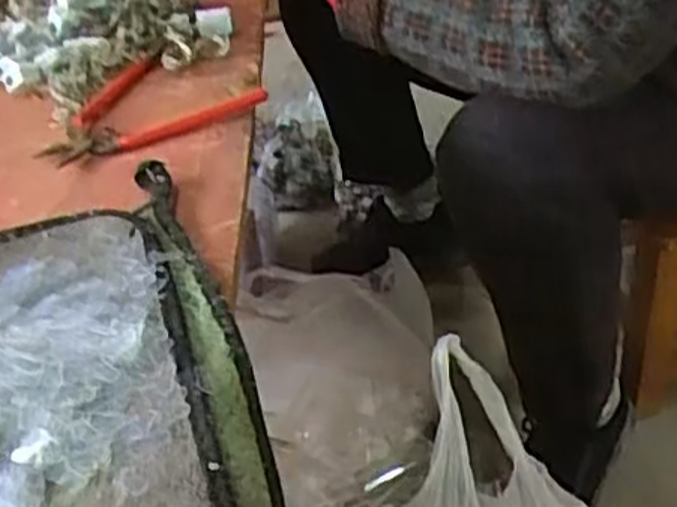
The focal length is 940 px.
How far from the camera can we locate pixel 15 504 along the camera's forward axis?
0.355 meters

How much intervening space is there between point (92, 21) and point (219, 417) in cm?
39.8

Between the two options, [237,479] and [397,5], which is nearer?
[237,479]

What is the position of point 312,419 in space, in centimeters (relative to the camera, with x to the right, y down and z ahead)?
(-2.5, 16.4, 92.5)

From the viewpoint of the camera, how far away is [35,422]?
1.267 feet

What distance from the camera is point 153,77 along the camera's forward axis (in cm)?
67.1

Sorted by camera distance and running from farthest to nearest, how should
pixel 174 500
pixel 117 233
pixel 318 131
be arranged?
1. pixel 318 131
2. pixel 117 233
3. pixel 174 500

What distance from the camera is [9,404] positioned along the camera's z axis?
39.2 centimetres

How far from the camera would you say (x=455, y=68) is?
2.342 ft

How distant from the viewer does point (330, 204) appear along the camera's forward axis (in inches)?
56.98

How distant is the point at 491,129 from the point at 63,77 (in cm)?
30.9

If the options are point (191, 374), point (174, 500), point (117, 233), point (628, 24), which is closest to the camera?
point (174, 500)

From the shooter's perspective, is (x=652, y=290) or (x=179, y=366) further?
(x=652, y=290)

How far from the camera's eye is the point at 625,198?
82.3 centimetres

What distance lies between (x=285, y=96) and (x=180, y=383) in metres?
1.008

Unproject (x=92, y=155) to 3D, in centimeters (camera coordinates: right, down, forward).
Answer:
(-15.5, -6.2, 59.1)

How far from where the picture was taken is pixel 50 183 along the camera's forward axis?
1.861 ft

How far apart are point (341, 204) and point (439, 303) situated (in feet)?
0.675

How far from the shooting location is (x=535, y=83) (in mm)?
689

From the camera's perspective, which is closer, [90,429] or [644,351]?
[90,429]

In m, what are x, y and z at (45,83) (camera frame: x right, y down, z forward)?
(-0.205, -0.120, 0.657)

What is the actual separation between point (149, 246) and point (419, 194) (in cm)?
75.5

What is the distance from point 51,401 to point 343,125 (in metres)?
0.910
